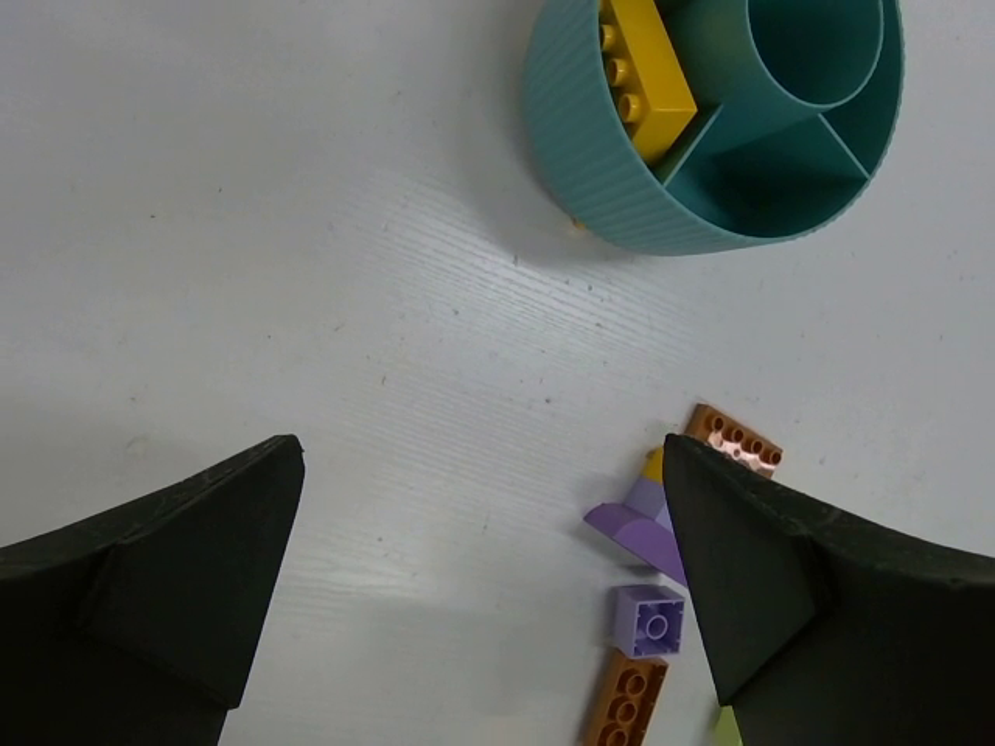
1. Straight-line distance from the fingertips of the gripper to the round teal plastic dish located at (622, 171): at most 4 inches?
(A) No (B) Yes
(A)
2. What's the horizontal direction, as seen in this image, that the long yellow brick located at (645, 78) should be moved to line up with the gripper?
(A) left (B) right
(A)
